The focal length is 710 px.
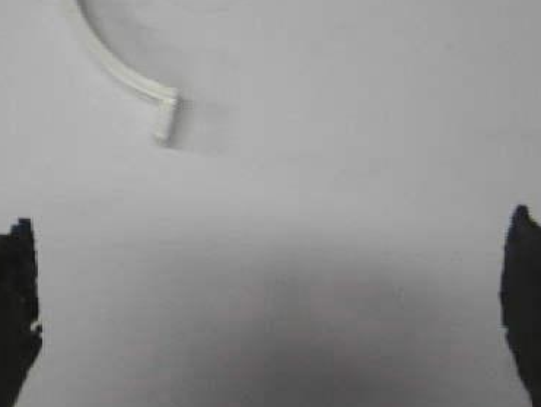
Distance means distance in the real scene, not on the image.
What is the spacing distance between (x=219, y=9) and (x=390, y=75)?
77mm

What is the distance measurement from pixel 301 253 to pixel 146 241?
0.061m

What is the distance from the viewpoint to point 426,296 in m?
0.290

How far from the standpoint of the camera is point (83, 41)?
0.893ft

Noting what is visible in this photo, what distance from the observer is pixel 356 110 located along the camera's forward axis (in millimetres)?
295

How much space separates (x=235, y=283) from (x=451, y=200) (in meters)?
0.093

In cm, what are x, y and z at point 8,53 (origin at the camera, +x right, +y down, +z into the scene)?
(-10.8, -6.2, 28.9)

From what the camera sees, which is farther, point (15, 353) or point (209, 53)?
point (209, 53)

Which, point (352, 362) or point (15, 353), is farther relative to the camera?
point (352, 362)

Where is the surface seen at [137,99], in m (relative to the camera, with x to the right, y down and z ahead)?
(-0.055, -0.042, 0.291)

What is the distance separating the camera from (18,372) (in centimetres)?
10.9

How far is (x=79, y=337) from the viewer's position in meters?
0.283

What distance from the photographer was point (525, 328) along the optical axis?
111mm

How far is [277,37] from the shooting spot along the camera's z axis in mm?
295

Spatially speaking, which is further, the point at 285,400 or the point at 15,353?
the point at 285,400

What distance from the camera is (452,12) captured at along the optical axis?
11.79 inches

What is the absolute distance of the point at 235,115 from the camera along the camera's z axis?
0.957 feet

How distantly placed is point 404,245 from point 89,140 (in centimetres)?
13.4

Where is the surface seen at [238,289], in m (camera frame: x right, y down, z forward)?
(-0.013, 0.033, 0.287)

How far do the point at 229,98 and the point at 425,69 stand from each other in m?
0.083
